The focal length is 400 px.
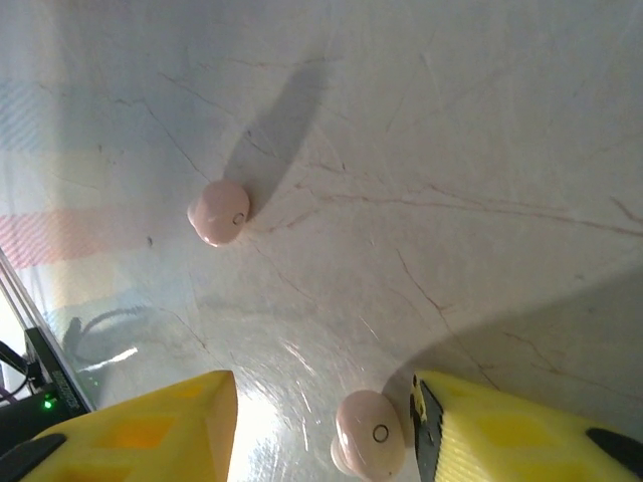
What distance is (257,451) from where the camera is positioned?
150 mm

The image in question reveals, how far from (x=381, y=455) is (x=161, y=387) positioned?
146 mm

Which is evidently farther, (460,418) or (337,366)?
(337,366)

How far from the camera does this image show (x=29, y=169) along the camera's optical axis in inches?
11.54

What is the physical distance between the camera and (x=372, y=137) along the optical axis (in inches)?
3.59

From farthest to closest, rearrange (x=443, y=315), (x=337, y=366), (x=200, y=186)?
1. (x=200, y=186)
2. (x=337, y=366)
3. (x=443, y=315)

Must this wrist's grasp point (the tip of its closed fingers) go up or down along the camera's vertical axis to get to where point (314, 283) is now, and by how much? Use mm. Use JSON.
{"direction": "up", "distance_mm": 23}

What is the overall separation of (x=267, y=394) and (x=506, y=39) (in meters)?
0.124

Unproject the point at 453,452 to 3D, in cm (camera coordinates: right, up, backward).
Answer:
(2.3, -3.6, -6.7)

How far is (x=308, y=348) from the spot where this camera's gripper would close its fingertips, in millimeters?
27

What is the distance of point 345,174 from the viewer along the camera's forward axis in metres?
0.098

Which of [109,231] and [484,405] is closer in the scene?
[484,405]

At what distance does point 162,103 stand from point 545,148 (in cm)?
13.4

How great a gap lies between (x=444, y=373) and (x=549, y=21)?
7.2 centimetres

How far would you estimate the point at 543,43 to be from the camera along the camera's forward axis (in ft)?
0.216

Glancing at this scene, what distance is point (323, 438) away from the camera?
12.3 cm

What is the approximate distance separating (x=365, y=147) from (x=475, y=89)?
27mm

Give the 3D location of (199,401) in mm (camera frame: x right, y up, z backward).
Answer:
(-22, -30, -75)

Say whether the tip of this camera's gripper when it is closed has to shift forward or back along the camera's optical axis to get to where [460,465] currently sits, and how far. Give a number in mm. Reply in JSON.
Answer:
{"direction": "back", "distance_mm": 29}

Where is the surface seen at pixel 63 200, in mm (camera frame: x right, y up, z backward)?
(-163, 27, -253)

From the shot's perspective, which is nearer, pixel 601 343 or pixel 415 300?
pixel 601 343

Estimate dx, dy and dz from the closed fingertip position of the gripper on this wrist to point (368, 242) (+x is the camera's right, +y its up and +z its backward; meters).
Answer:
(0.011, 0.035, -0.005)

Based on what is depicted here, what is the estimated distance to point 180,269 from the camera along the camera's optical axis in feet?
0.539

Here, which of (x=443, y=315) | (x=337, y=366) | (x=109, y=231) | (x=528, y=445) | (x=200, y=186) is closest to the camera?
(x=528, y=445)

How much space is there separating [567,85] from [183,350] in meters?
0.168

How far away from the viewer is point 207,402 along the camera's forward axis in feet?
0.245

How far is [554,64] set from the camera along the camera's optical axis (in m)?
0.065
